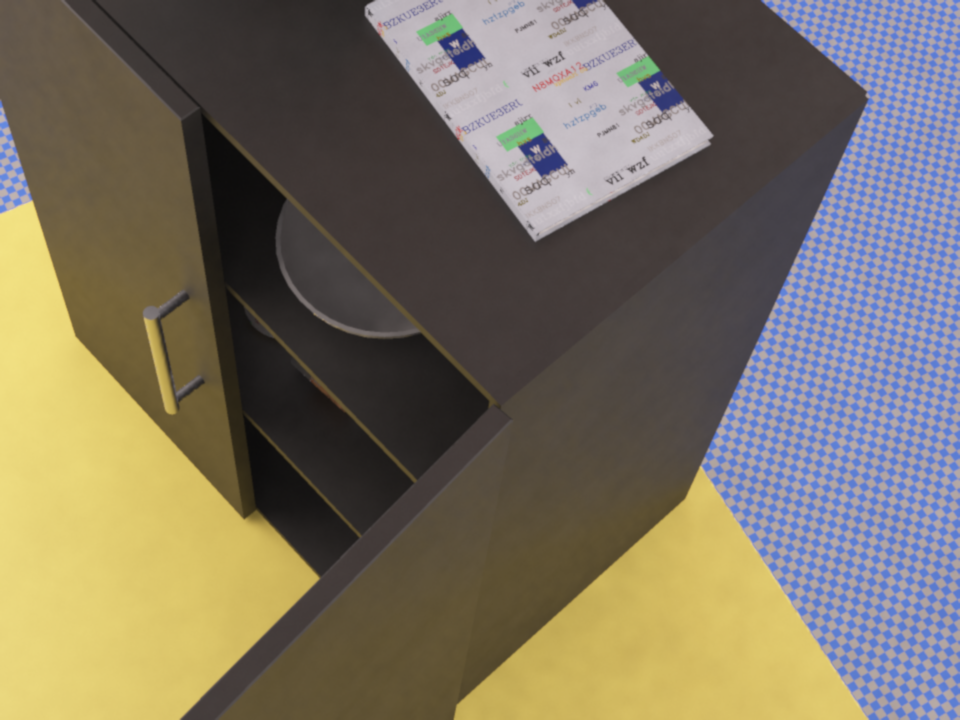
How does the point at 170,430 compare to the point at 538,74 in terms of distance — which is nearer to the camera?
the point at 538,74

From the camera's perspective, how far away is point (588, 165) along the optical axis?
1.014 m

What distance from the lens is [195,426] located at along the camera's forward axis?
59.60 inches

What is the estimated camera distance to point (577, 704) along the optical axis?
61.22 inches

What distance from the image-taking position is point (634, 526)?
61.01 inches

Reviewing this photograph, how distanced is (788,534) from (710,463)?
0.457 ft

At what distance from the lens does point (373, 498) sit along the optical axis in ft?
4.552

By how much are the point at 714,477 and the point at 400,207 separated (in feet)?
4.778

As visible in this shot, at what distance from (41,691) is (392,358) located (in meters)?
0.536

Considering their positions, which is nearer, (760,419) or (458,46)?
(458,46)

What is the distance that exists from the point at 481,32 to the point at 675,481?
59.3 cm

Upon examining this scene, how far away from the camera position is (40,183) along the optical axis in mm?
1389

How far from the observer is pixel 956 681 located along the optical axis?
2.295 m

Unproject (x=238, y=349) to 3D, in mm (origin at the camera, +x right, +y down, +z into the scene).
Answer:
(-193, -8, 1435)

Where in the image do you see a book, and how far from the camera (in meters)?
(543, 98), 1.032 meters

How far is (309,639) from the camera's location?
36.08 inches

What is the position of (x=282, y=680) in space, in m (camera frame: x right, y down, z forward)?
(-0.102, 0.166, 0.929)
